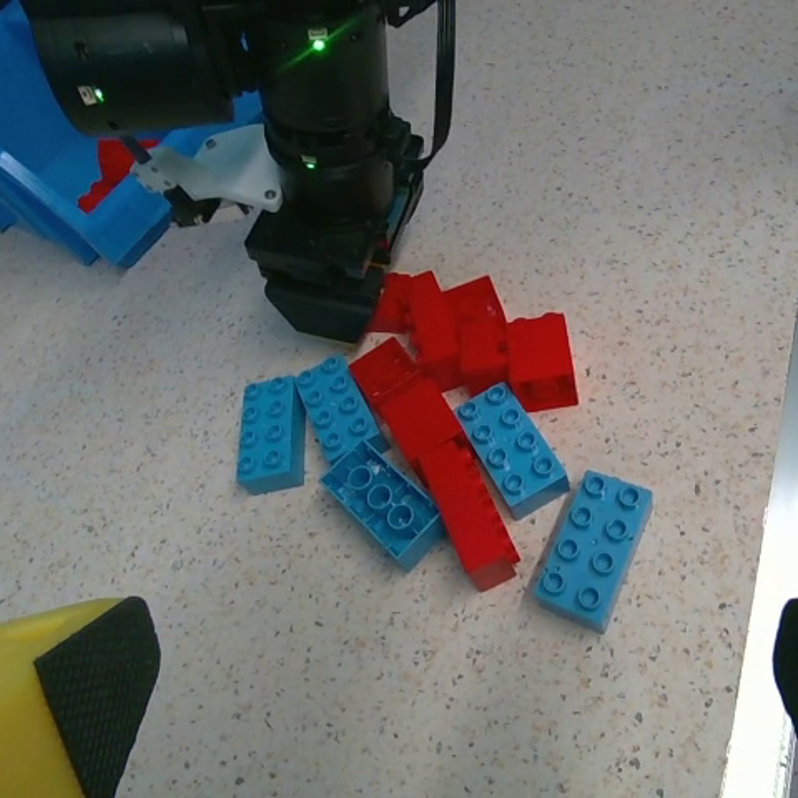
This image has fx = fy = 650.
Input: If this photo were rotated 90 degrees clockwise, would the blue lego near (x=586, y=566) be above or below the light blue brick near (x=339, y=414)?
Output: below
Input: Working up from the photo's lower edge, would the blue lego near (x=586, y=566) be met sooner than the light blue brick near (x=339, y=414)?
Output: yes
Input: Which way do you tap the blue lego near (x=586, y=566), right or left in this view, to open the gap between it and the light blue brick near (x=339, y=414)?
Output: right
